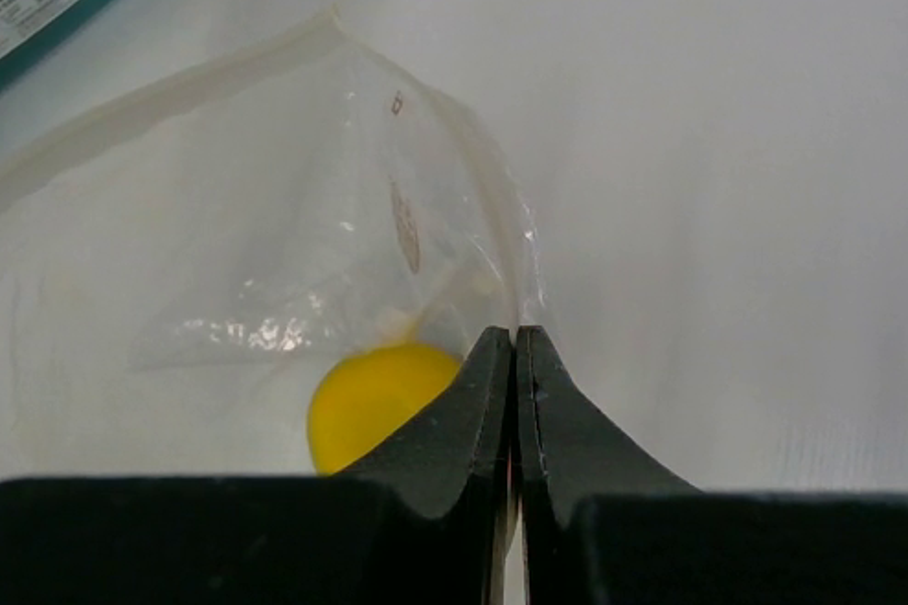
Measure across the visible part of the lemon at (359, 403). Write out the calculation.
True span ≈ 6.4 cm
Opposite edges: (310, 443), (429, 348)
Span in pixels = √((429 - 310)² + (443 - 348)²) = 152 px
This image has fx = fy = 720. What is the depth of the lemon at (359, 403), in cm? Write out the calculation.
Depth = focal length · true span / span in pixels = 720 · 6.4 / 152 = 30.3 cm
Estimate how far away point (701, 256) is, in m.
0.334
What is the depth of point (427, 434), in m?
0.089
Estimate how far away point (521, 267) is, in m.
0.343
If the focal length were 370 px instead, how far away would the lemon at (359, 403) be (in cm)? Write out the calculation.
Depth = focal length · true span / span in pixels = 370 · 6.4 / 152 = 15.6 cm
